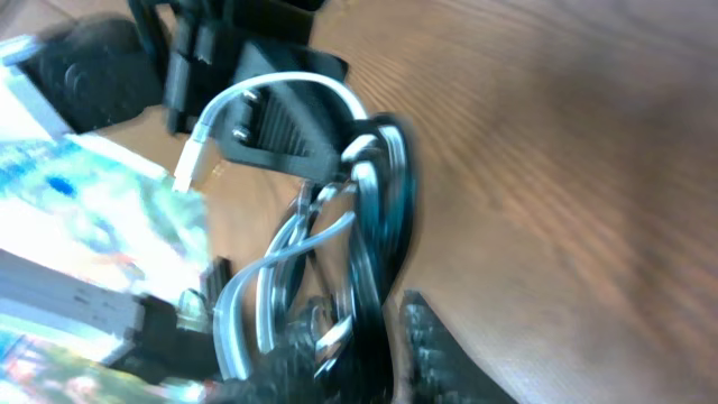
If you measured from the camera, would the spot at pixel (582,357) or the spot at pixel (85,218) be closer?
the spot at pixel (582,357)
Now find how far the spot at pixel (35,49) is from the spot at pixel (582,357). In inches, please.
15.7 inches
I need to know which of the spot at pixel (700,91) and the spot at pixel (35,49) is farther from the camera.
the spot at pixel (700,91)
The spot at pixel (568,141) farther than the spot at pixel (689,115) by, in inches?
2.2 inches
